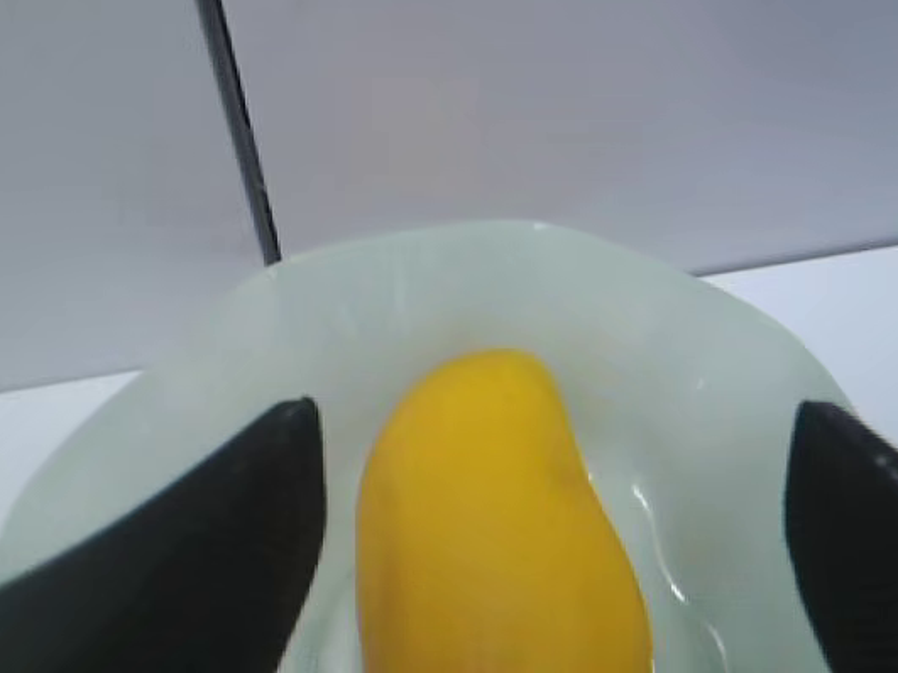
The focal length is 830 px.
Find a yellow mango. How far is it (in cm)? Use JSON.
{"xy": [494, 570], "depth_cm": 18.6}
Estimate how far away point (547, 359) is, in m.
0.234
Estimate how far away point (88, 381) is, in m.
0.256
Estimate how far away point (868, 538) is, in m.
0.094
